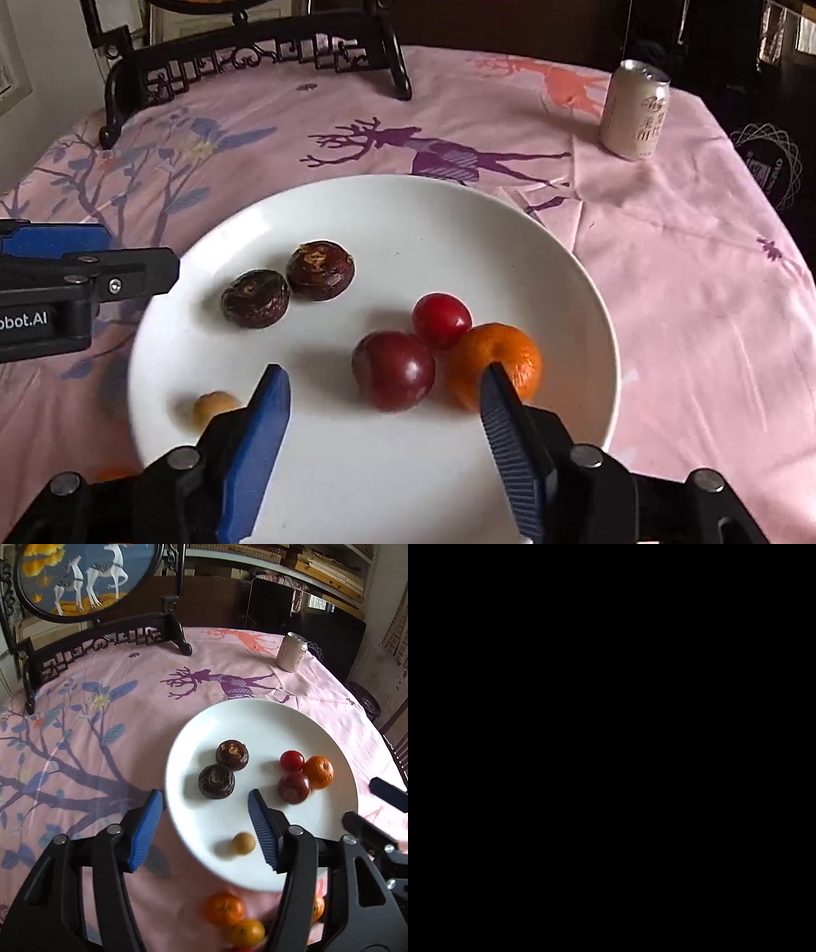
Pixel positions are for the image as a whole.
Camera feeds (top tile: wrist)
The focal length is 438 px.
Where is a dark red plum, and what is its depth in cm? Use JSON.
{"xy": [393, 371], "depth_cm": 19.2}
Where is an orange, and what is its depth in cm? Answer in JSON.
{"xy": [514, 349], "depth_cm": 19.3}
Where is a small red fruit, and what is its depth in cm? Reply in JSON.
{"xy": [441, 320], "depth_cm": 21.9}
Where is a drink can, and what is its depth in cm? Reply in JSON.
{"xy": [635, 108], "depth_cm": 34.4}
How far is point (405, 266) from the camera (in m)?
0.277
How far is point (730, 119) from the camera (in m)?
0.819
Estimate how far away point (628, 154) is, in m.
0.377
